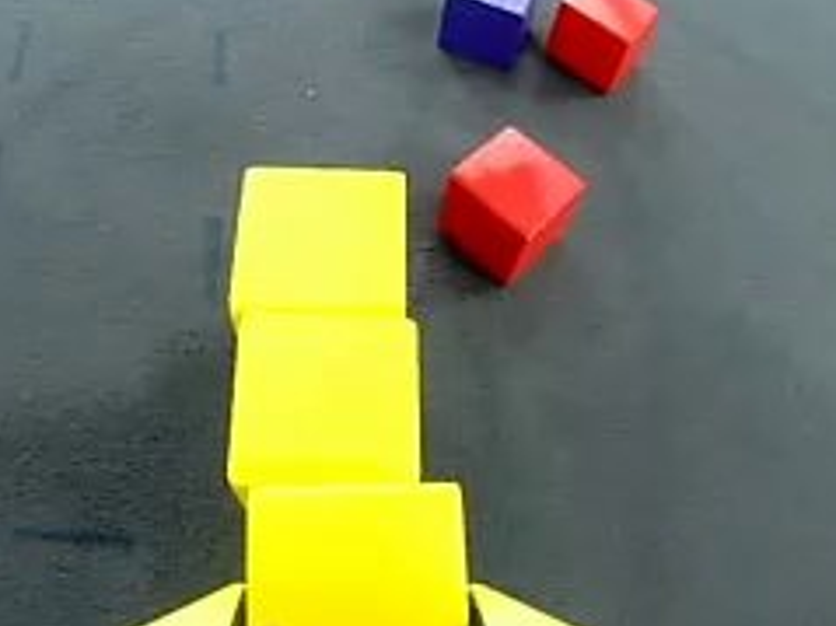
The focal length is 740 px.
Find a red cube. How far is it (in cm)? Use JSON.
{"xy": [512, 197], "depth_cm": 20.8}
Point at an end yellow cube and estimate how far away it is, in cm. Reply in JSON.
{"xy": [327, 407], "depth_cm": 12.0}
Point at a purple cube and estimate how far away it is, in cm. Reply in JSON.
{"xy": [487, 1], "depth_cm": 24.5}
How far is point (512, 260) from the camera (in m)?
0.216
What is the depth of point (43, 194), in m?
0.239
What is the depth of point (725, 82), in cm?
27.7
